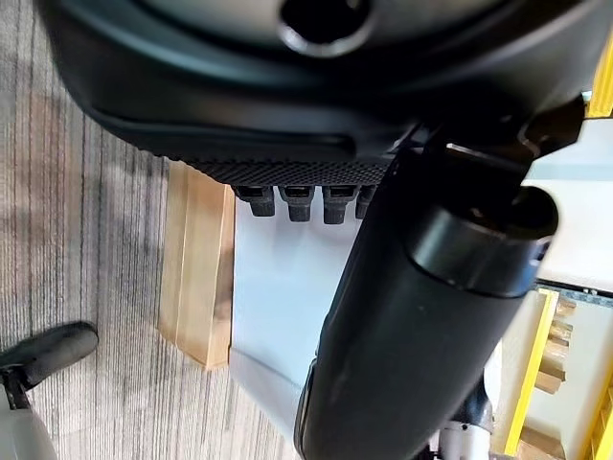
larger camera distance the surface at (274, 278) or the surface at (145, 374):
The surface at (145, 374).
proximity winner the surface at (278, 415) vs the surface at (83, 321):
The surface at (278, 415).
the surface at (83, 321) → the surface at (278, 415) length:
37.1 cm.
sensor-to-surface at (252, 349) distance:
42.7 cm.
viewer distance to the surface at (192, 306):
49.3 cm.
